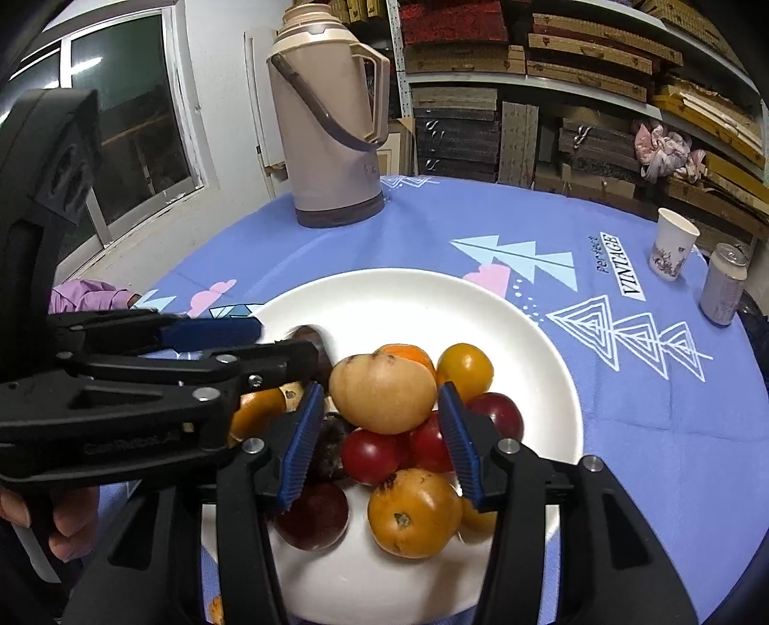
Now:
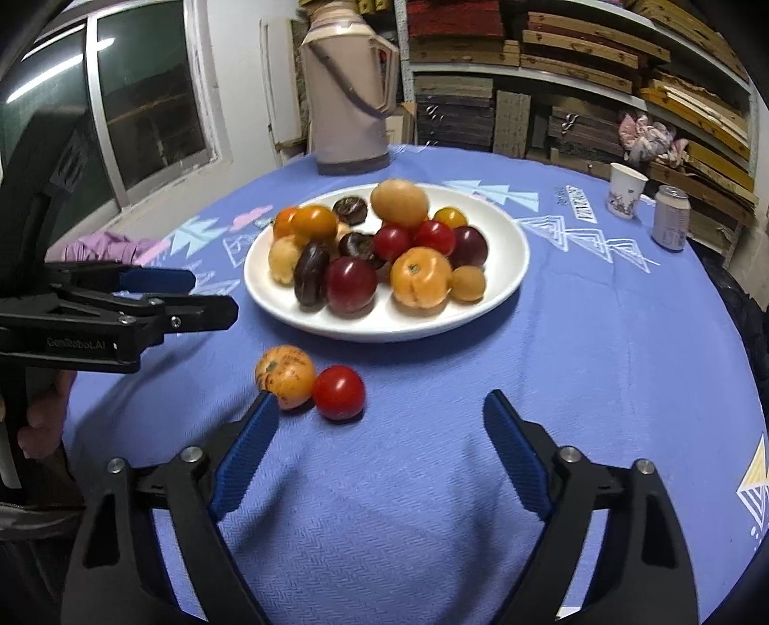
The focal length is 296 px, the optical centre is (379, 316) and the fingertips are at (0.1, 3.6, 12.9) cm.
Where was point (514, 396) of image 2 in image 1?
out of view
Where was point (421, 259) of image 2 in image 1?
[413, 507]
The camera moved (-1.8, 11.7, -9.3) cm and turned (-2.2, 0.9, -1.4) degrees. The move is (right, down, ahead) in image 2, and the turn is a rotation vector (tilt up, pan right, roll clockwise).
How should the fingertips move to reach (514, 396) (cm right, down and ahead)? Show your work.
Match in image 1: out of view, so can't triangulate
Depth ≈ 16.6 cm
Right of the camera ≈ 8.4 cm
Down from the camera ≈ 5.0 cm
Offset = (right, down, depth) - fingertips = (8.4, 5.0, 16.6) - (0.1, 3.6, 12.9) = (8.3, 1.4, 3.7) cm
Between the fingers? no
